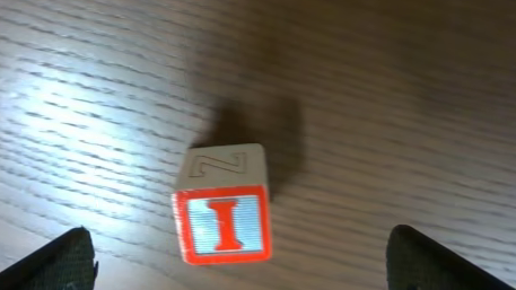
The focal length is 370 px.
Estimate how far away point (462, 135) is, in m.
0.14
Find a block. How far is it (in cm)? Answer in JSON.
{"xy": [221, 212], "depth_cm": 11.7}
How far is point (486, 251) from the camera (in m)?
0.16
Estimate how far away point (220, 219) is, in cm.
11.8
